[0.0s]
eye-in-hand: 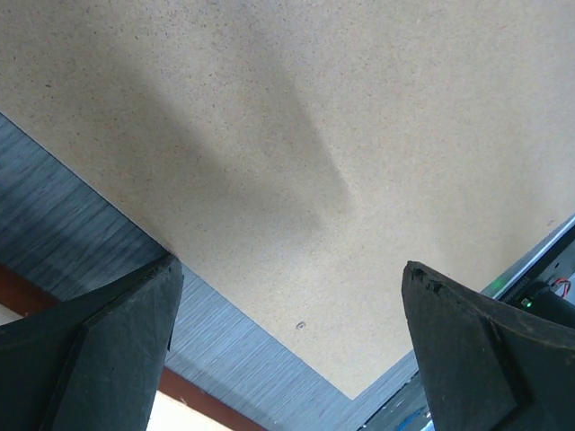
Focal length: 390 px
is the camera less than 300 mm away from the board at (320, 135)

yes

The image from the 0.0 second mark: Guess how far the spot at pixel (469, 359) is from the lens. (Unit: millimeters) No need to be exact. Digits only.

88

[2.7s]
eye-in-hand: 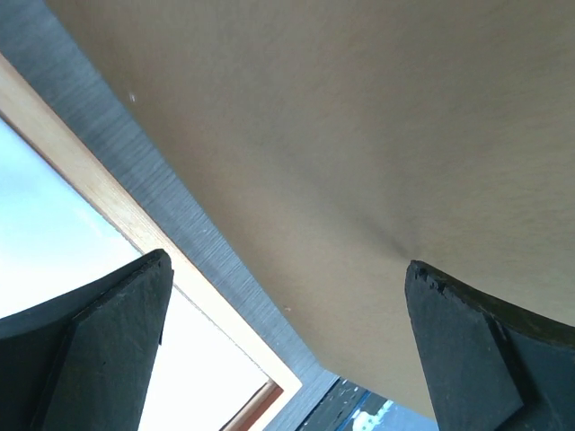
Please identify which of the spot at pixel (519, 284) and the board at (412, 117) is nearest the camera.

board at (412, 117)

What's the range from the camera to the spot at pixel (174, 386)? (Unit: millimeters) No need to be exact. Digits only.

263

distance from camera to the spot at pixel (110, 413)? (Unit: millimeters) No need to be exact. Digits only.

98

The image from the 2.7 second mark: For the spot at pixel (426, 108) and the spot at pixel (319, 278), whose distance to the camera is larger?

spot at pixel (319, 278)

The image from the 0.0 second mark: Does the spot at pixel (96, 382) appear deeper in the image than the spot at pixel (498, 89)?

no

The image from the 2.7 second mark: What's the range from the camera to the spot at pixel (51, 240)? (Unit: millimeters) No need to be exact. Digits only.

190

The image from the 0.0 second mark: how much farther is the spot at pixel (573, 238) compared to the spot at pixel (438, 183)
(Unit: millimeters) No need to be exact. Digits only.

144

